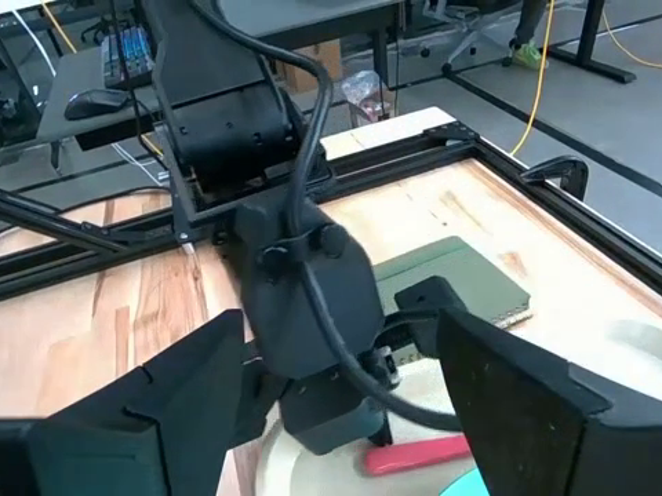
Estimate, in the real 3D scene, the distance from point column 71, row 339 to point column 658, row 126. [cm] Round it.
around 266 centimeters
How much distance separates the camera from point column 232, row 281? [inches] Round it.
around 20 inches
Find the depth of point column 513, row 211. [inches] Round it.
around 21 inches
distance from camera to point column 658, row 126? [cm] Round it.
around 223 centimeters
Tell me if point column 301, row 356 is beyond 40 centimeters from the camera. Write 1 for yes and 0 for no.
0
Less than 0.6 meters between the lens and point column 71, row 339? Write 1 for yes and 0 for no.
1
